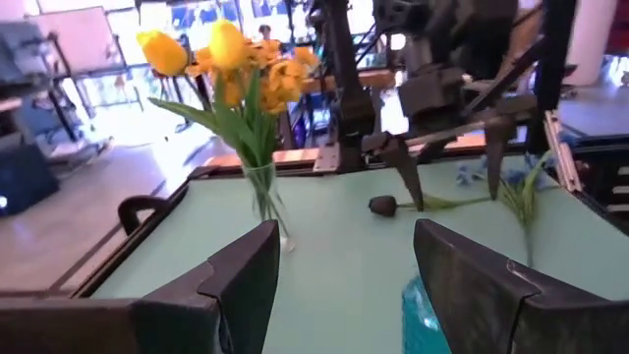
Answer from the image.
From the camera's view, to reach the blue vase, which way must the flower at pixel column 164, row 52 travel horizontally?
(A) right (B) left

A

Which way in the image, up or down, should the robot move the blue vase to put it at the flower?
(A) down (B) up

B

